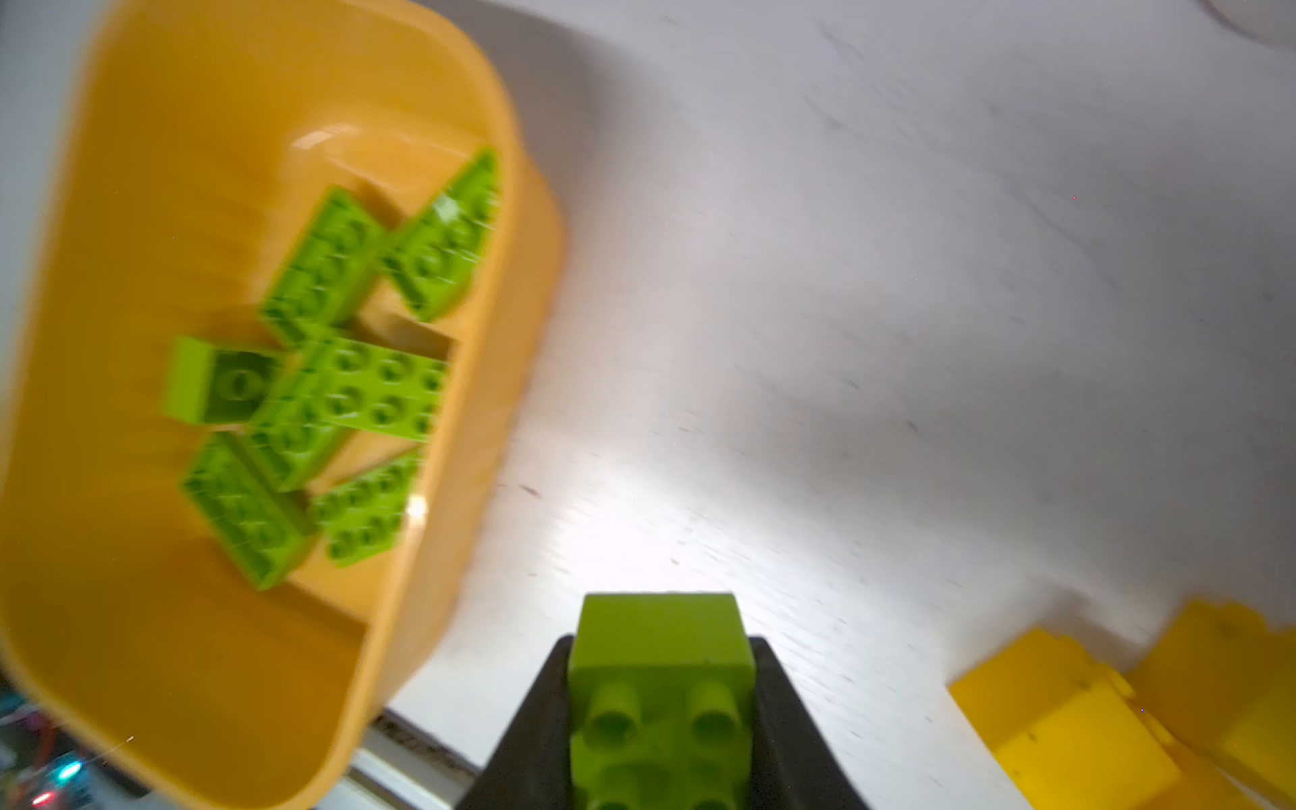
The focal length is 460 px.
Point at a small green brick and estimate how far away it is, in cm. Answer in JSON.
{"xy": [659, 665], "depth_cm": 7.6}
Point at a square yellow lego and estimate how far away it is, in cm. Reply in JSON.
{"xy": [1077, 749], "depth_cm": 13.1}
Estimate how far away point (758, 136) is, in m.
0.174
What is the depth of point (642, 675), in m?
0.075
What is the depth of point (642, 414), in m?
0.184
